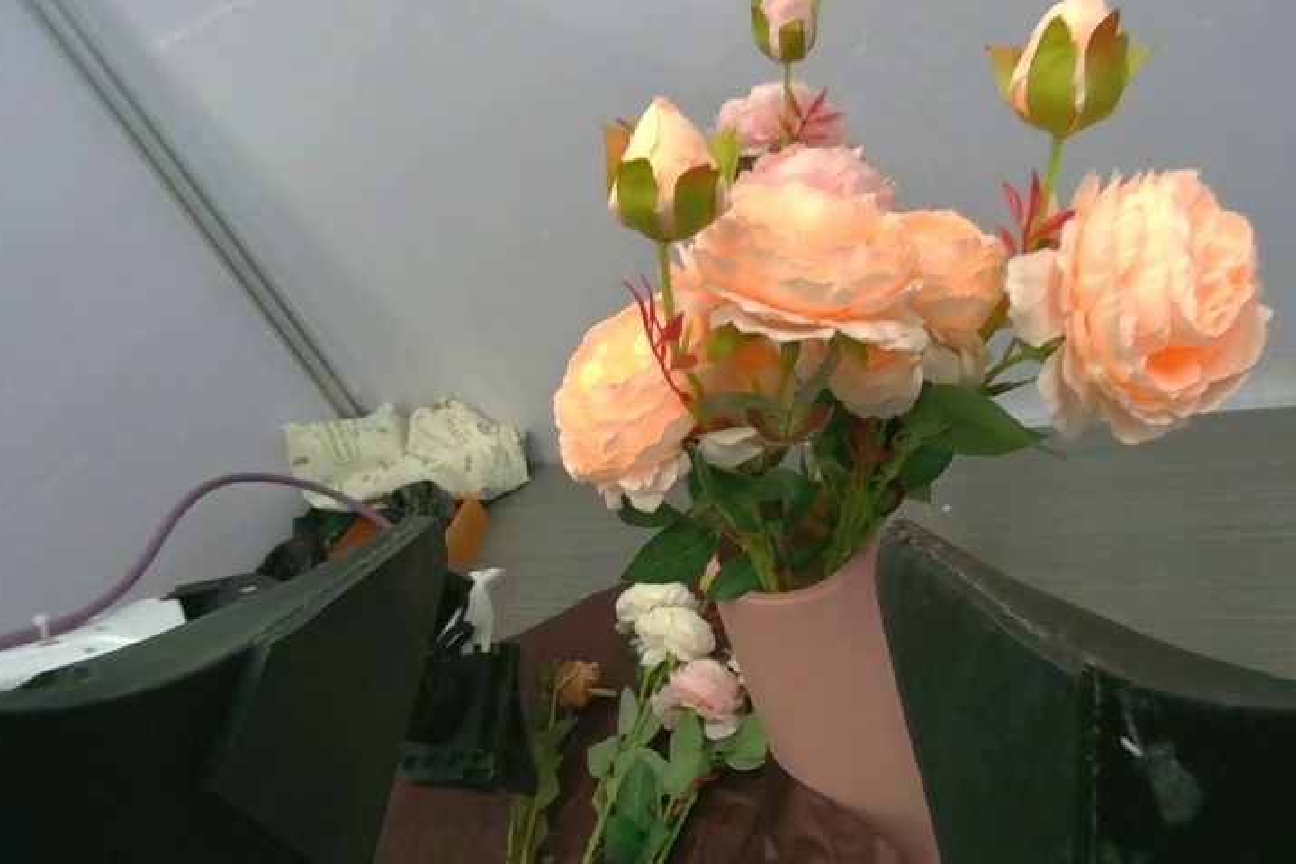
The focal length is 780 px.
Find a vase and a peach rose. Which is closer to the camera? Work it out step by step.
Vase: at (809, 634), depth ≈ 35.0 cm
Peach rose: at (1142, 288), depth ≈ 19.0 cm
Depths: 19.0 < 35.0
Answer: peach rose
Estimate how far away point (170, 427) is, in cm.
87.6
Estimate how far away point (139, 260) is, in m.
0.857
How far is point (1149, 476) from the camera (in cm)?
66.1
